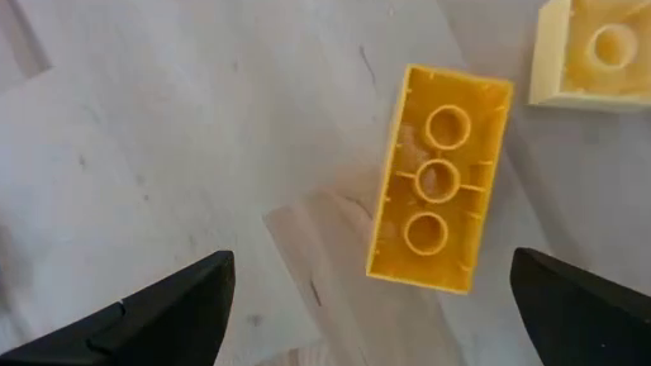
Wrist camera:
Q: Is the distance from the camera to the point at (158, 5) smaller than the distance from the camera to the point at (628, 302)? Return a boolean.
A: False
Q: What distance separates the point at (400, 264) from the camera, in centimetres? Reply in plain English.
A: The distance from the camera to the point at (400, 264) is 12.4cm.
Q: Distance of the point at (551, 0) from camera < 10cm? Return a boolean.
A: False
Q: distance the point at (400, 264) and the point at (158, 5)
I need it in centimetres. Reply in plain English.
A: The vector from the point at (400, 264) to the point at (158, 5) has a length of 12.0cm.
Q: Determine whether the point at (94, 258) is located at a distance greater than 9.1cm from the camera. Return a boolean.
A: True
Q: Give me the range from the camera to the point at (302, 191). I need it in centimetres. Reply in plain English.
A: Along the camera's viewing axis, the point at (302, 191) is 14.6cm out.
